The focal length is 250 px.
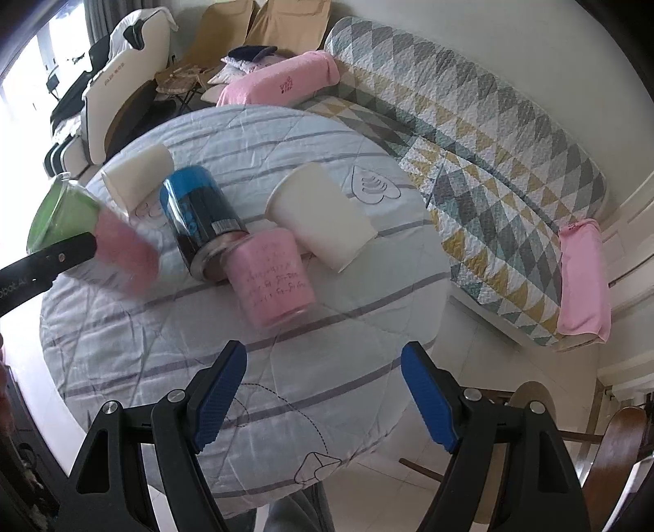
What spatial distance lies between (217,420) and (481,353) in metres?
1.20

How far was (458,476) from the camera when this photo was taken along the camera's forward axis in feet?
0.14

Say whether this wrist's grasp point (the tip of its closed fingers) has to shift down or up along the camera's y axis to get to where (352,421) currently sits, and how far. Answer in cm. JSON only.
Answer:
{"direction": "down", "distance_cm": 8.6}

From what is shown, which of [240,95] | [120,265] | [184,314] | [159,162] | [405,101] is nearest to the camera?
[120,265]

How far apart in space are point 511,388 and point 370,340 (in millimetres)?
1220

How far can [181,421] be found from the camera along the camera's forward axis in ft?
0.21

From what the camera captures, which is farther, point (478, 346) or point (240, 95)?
point (478, 346)

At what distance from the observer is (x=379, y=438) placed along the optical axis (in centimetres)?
19.8

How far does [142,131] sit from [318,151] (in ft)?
5.88

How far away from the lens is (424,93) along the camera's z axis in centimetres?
80.8

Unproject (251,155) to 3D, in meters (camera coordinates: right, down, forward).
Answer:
(-0.095, -0.167, 0.300)

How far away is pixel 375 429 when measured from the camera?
0.641ft

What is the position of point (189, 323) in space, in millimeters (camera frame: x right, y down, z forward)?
(-124, 41, 211)

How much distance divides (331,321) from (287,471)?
144mm

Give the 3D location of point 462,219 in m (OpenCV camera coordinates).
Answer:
(0.474, -0.203, 0.740)

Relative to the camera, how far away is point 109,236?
5.81 inches

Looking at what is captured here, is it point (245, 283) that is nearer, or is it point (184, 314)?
point (245, 283)

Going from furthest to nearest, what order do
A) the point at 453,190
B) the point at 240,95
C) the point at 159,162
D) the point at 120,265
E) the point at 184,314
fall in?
the point at 453,190, the point at 240,95, the point at 159,162, the point at 184,314, the point at 120,265

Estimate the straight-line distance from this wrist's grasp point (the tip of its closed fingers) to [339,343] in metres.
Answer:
0.09

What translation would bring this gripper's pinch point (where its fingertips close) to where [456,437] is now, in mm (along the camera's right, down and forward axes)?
(40, 12, -71)

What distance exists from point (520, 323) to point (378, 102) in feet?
3.71

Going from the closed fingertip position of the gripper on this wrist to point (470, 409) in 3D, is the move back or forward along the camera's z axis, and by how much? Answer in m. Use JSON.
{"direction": "back", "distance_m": 0.064}

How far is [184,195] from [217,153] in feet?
0.47

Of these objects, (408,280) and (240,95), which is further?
(240,95)

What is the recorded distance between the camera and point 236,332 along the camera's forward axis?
0.21 m

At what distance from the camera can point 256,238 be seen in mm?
185

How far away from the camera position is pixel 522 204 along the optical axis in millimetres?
853
